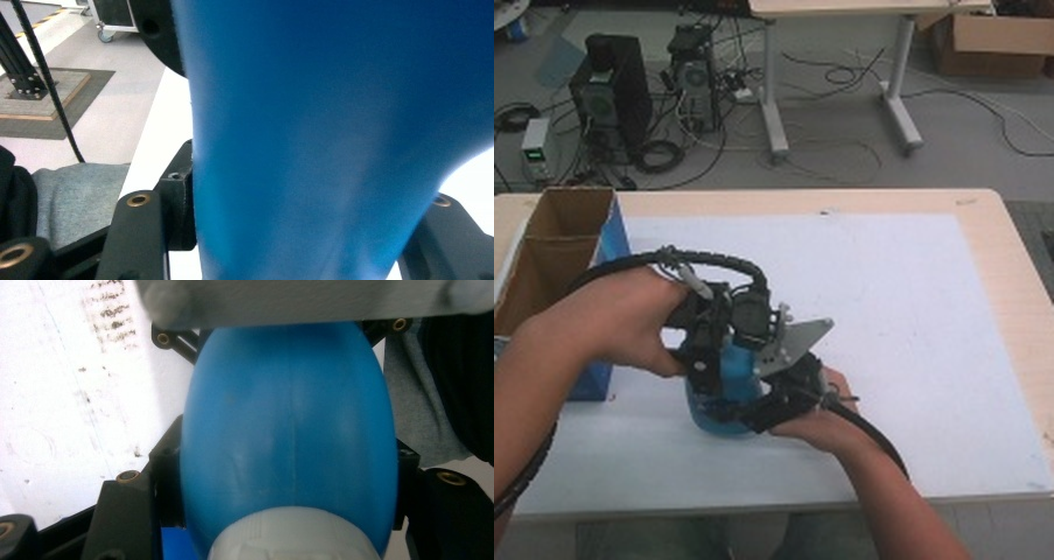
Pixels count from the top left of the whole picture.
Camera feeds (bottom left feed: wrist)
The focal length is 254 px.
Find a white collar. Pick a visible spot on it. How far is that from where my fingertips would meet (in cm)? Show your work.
Where the fingertips would meet: pixel (269, 424), depth ~ 11.2 cm
White collar: pixel (292, 538), depth ~ 5.4 cm
Ahead = object depth - fingertip depth = 5.4 - 11.2 = -5.8 cm
Right of the fingertips ~ 0.0 cm
Down from the fingertips ~ 2.3 cm
Straight-line distance = sqrt(ahead**2 + right**2 + down**2) = sqrt((-5.8)**2 + 0.0**2 + 2.3**2) = 6.2 cm
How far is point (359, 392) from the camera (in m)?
0.065
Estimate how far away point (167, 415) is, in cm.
26.3
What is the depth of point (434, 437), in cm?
33.1
